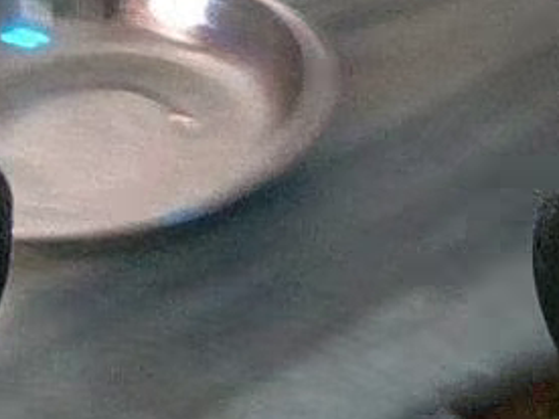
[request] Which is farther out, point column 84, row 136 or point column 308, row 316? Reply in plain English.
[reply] point column 84, row 136
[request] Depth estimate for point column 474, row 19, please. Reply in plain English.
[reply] The depth is 349 mm.
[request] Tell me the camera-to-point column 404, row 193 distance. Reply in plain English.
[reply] It's 258 mm away.
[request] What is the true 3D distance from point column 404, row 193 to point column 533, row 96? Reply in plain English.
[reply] Roughly 79 mm in a straight line.
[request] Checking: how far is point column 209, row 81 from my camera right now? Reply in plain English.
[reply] 291 mm, roughly.
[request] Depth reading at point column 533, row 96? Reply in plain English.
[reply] 304 mm or so.
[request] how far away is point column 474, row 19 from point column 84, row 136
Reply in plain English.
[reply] 176 mm
